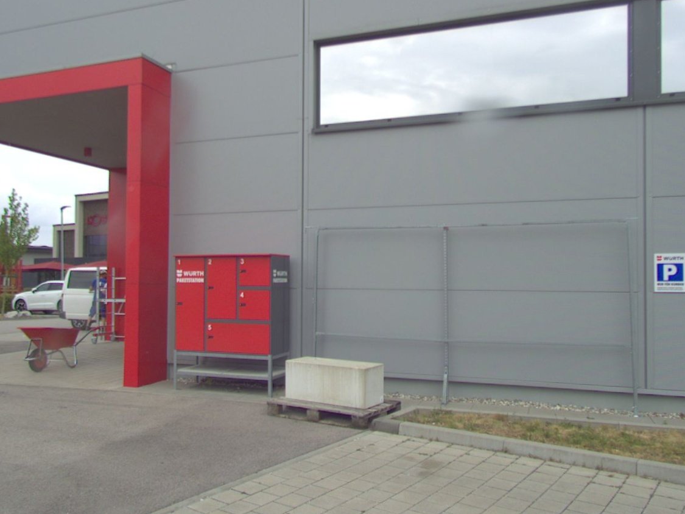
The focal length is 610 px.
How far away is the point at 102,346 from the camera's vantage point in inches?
525

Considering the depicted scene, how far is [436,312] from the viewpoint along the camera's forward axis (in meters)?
7.24

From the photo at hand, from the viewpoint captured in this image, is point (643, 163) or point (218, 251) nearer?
point (643, 163)

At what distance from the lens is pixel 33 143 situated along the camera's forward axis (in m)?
11.5

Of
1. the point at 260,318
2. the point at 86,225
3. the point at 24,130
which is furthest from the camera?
the point at 86,225

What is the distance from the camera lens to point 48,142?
1139 centimetres

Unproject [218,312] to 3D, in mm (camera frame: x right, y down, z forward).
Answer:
(-1543, 668, 7470)

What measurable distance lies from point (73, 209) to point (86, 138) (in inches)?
1905

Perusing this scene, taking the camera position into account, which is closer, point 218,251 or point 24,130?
point 218,251

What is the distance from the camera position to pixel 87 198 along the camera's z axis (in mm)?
54390

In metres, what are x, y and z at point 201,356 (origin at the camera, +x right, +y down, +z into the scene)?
(-1.76, 1.21, 7.54)

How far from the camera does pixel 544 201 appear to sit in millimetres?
6909

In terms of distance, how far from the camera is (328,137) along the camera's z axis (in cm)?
776

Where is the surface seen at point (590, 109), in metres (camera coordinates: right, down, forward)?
(2.70, -1.55, 6.75)

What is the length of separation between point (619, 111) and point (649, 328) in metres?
2.29

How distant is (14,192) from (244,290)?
25892 mm

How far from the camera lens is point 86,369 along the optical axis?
391 inches

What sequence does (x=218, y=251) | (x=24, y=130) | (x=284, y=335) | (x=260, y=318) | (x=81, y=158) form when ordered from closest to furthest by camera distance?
(x=260, y=318)
(x=284, y=335)
(x=218, y=251)
(x=24, y=130)
(x=81, y=158)

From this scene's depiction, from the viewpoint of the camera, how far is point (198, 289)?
756 centimetres

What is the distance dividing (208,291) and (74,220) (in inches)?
2084

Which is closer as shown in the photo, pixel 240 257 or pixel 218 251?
pixel 240 257

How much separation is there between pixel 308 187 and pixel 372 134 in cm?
105

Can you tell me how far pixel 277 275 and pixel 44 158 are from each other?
7626 millimetres
